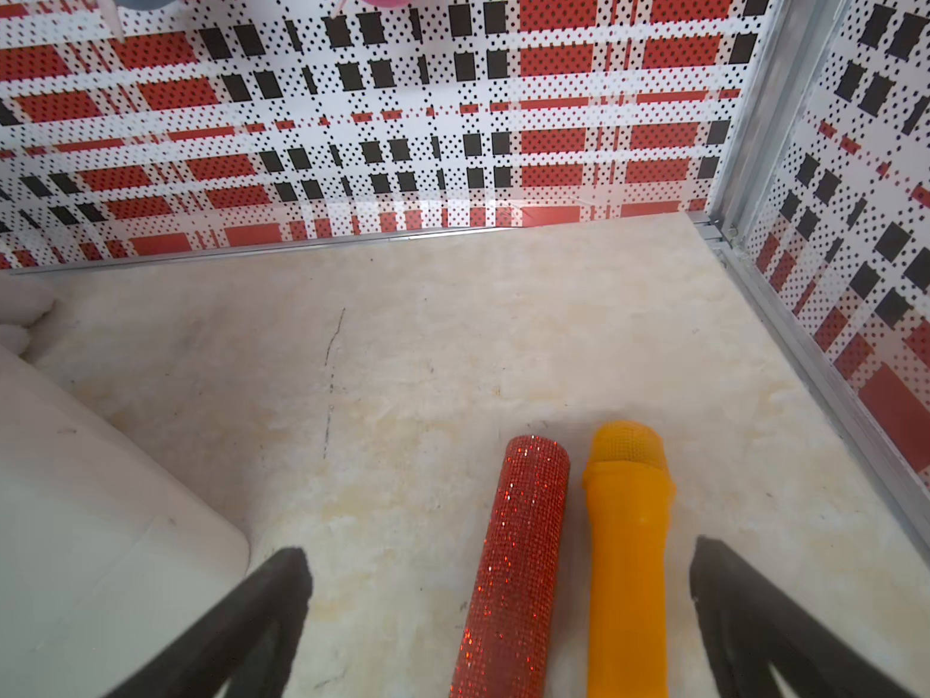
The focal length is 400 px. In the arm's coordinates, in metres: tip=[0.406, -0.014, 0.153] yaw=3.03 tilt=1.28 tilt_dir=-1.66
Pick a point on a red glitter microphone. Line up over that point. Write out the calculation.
Red glitter microphone: at (501, 663)
Going straight down, the gripper lands at: (512, 678)
Gap right in the picture: about -0.005 m
Gap up in the picture: about 0.006 m
Picture right, in the arm's axes = (cos(yaw), sin(yaw)) = (cos(3.03), sin(3.03)) = (-0.994, 0.111)
Picture up, in the arm's axes = (-sin(yaw), cos(yaw)) = (-0.111, -0.994)
Move = gap right * picture right + gap up * picture up = -0.005 * (-0.994, 0.111) + 0.006 * (-0.111, -0.994) = (0.004, -0.007) m
New position = tip + move = (0.406, -0.014) + (0.004, -0.007) = (0.410, -0.021) m
Distance to move = sqrt(0.004^2 + (-0.007)^2) = 0.008 m
Lined up before moving (within 0.02 m)? 0.008 < 0.02, so yes
